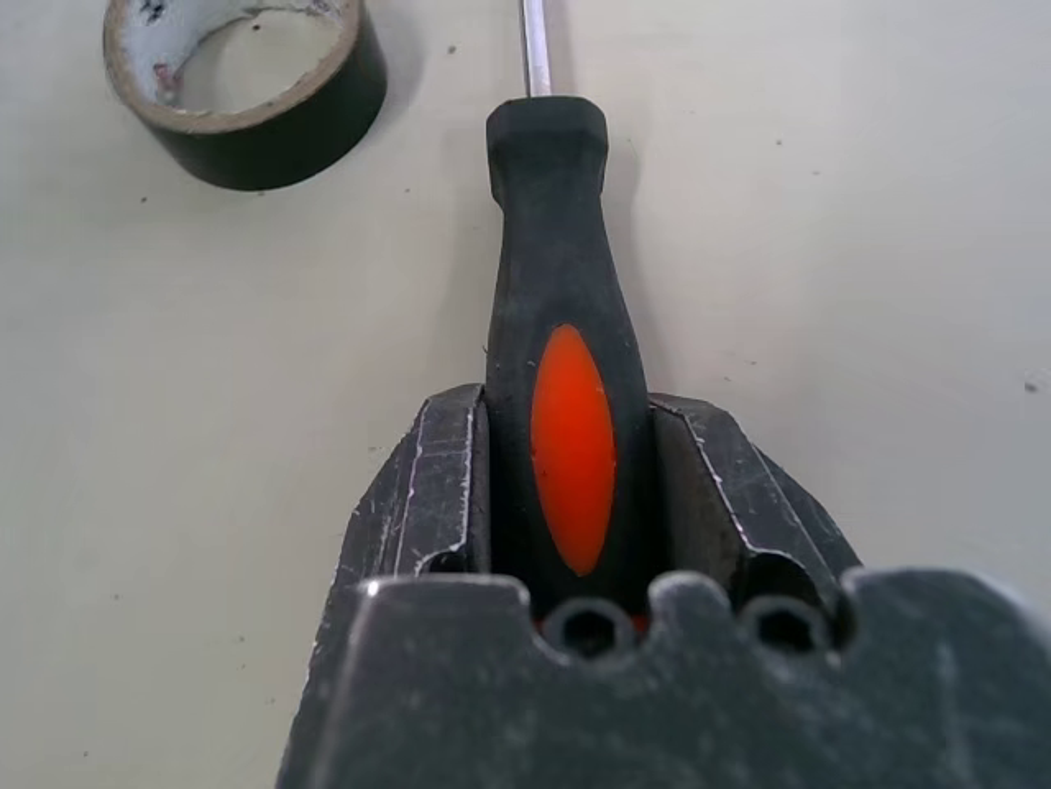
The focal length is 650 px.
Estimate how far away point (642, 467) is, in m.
0.08
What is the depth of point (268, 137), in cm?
11.4
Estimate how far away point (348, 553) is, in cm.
6.2
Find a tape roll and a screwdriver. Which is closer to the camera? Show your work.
Tape roll: at (268, 147), depth ≈ 11.6 cm
Screwdriver: at (575, 521), depth ≈ 8.0 cm
Comparison: 8.0 < 11.6
Closer: screwdriver
